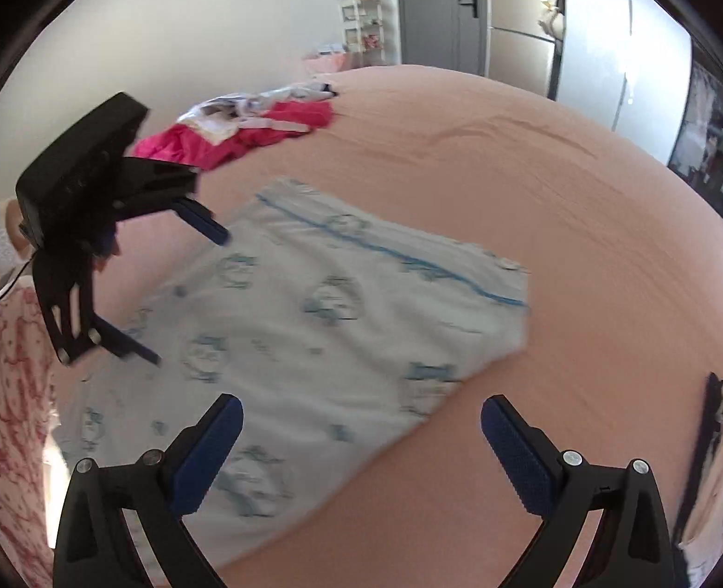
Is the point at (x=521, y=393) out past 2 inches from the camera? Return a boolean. True
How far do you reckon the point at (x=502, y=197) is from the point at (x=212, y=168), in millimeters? They're about 374 millimeters apart.
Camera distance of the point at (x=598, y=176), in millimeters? 307 millimeters, roughly.
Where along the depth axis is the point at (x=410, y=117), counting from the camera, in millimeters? About 412 millimeters.
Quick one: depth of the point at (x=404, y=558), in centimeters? Its depth is about 9.1 centimeters.
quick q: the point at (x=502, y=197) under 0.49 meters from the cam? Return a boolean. True
